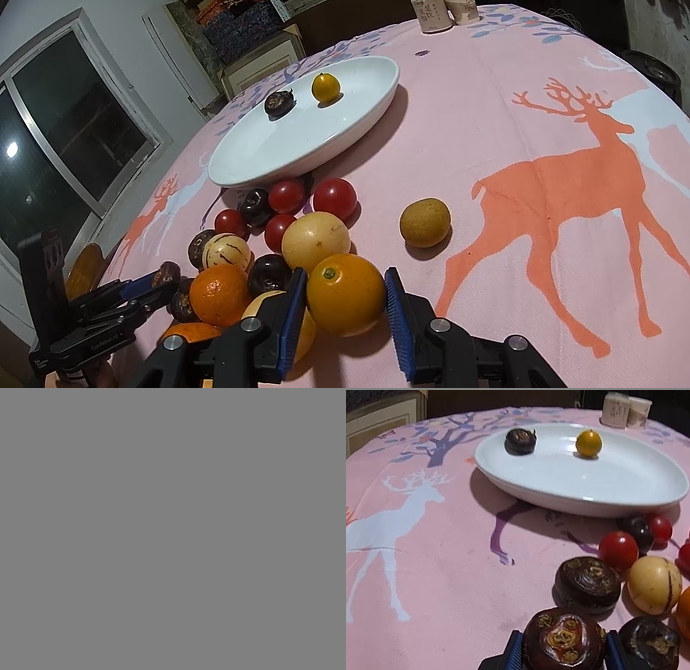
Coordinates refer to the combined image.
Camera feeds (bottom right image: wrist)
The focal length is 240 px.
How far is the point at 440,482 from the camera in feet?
0.956

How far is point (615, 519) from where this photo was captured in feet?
0.716

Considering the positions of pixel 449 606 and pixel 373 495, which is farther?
pixel 373 495

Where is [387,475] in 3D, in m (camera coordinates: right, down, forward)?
(-0.196, -0.089, 0.326)

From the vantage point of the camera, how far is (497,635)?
0.133m

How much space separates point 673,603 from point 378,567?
0.729 feet

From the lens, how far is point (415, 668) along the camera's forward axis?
114 mm

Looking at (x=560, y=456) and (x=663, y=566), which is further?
(x=560, y=456)

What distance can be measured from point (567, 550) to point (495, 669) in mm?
124

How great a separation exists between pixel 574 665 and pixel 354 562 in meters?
0.200

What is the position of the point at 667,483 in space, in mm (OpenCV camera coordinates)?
(181, -66, 261)

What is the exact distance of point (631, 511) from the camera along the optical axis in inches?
7.32

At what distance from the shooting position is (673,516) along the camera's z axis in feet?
0.758

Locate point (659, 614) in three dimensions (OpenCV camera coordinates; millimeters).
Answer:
(91, 52, 131)

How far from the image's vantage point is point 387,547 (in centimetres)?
19.7

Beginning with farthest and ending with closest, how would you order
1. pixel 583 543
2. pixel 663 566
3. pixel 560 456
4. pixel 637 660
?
pixel 560 456 > pixel 583 543 > pixel 663 566 > pixel 637 660

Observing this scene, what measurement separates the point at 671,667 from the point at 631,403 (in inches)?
24.57

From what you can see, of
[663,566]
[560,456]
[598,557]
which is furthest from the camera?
[560,456]

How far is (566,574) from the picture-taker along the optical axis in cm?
14.5

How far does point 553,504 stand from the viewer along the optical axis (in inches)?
7.85

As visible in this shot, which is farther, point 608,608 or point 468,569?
point 468,569

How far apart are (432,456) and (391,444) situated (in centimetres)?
18.6
